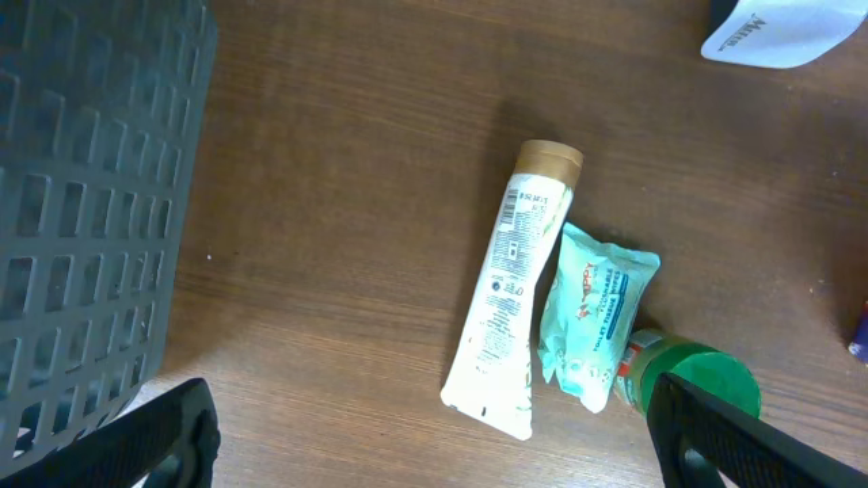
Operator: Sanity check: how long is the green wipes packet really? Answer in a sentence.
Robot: The span of the green wipes packet along its longest direction is 4.5 inches.
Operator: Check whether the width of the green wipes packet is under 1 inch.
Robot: no
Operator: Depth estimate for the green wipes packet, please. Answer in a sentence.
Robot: In this image, the depth of the green wipes packet is roughly 12.6 inches.
